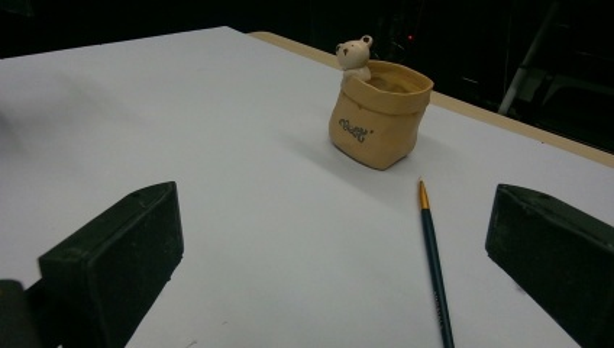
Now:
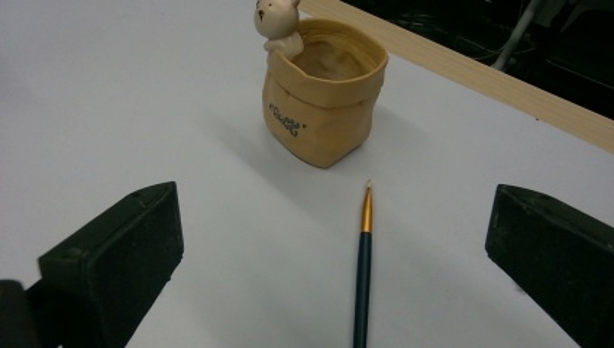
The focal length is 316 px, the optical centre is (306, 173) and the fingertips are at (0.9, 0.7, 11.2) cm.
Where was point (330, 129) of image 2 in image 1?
[391, 134]
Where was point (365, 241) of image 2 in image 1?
[426, 215]
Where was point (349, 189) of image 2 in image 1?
[403, 184]
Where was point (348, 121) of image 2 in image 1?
[404, 128]
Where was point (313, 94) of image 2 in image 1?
[383, 104]
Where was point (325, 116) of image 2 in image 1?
[389, 122]
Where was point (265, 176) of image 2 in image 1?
[336, 174]
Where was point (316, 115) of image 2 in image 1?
[383, 121]
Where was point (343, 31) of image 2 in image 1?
[394, 69]
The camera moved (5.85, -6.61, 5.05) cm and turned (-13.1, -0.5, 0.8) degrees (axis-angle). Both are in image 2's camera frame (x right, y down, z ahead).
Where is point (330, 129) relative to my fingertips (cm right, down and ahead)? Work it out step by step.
Match in image 1: (391, 134)
Lens distortion: small
Corrected for the turn = (391, 134) rotated by (13.1, 0.5, -0.8) degrees = (398, 56)
Disparity in y = 56 − 129 = -73 px
Pixels from centre = 56 − 173 = -117 px
Depth = (focal length × move down − pixels from centre × move ahead) ÷ disparity = (316 × (-6.61) − (-117) × 5.05) ÷ (-73) = (-2088.76 − (-590.85)) ÷ (-73) = -1497.91 ÷ (-73) = 20.5 cm
Right of the camera = (x − centre x) × depth ÷ focal length = (330 − 306) × 20.5 ÷ 316 = 1.6 cm
Down from the camera = (y − centre y) × depth ÷ focal length = (129 − 173) × 20.5 ÷ 316 = -2.9 cm
Offset = (right, down, depth) − fingertips = (1.6, -2.9, 20.5) − (0.9, 0.7, 11.2) = (0.7, -3.6, 9.3) cm
Between the fingers? no
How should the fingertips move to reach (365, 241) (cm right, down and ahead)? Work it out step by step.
Match in image 1: (426, 215)
Lens distortion: small
Corrected for the turn = (426, 215) rotated by (13.1, 0.5, -0.8) degrees = (429, 141)
Disparity in y = 141 − 241 = -100 px
Pixels from centre = 141 − 173 = -32 px
Depth = (focal length × move down − pixels from centre × move ahead) ÷ disparity = (316 × (-6.61) − (-32) × 5.05) ÷ (-100) = (-2088.76 − (-161.6)) ÷ (-100) = -1927.16 ÷ (-100) = 19.3 cm
Right of the camera = (x − centre x) × depth ÷ focal length = (365 − 306) × 19.3 ÷ 316 = 3.6 cm
Down from the camera = (y − centre y) × depth ÷ focal length = (241 − 173) × 19.3 ÷ 316 = 4.2 cm
Offset = (right, down, depth) − fingertips = (3.6, 4.2, 19.3) − (0.9, 0.7, 11.2) = (2.7, 3.5, 8.1) cm
Between the fingers? no
